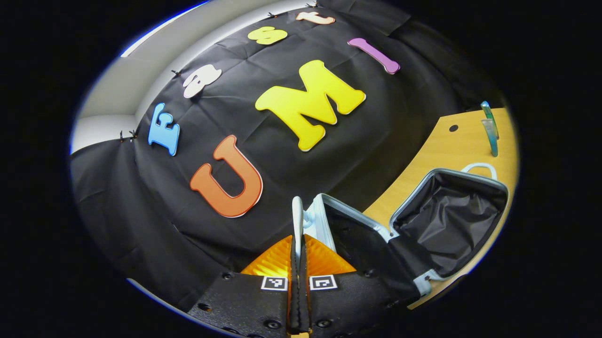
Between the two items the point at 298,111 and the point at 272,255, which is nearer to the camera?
the point at 272,255

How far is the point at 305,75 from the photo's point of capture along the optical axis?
46.0cm

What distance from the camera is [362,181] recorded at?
0.51 metres

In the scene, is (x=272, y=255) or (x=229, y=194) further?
(x=229, y=194)

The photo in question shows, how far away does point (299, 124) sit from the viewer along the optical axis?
1.584ft

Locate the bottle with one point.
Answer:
(488,113)

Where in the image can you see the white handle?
(297, 213)

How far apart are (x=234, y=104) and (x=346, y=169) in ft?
1.64

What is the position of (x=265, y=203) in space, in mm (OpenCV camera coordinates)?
(-121, 132, 522)

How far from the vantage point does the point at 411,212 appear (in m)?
0.31

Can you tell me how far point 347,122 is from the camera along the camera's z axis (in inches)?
19.01

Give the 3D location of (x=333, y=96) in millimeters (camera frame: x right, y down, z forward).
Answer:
(121, -309, 467)

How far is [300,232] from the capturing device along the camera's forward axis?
0.13 metres

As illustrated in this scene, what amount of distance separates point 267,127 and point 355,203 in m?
0.44

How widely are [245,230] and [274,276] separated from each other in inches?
21.21

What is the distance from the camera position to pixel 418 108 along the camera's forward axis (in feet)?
1.54

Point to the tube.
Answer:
(491, 136)

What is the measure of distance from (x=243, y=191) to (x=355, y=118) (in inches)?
19.85

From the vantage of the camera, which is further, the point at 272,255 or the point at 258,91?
the point at 258,91

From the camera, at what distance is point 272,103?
1.560ft

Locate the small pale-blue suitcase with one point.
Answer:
(451, 220)
